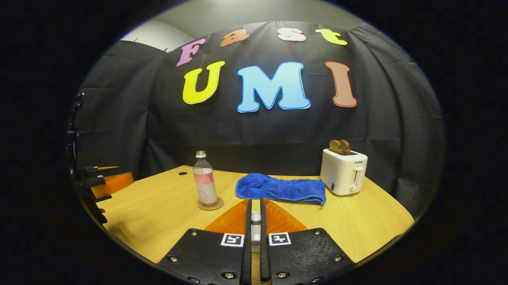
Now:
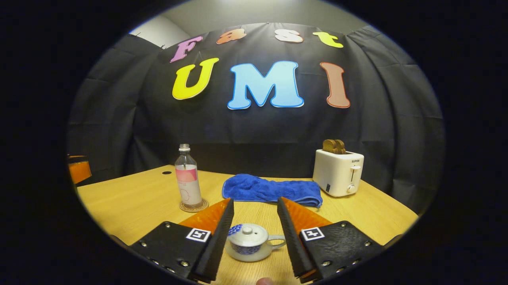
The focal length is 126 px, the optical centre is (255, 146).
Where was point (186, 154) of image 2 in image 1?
[202, 160]
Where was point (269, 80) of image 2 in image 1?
[275, 82]
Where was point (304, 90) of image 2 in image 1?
[310, 91]
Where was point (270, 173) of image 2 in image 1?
[280, 171]
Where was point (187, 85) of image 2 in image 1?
[196, 90]
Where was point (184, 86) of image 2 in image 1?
[194, 91]
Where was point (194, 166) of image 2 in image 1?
[210, 170]
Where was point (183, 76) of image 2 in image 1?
[191, 81]
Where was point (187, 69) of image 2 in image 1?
[194, 73]
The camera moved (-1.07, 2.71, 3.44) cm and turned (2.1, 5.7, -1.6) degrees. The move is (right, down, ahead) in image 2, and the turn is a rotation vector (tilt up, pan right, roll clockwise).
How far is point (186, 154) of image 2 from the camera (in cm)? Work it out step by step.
In image 1: (202, 160)
Lens distortion: too large to triangulate
Depth ≈ 28.7 cm
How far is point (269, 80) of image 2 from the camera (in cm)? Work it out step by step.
In image 1: (275, 82)
Lens distortion: too large to triangulate
Depth ≈ 53.1 cm
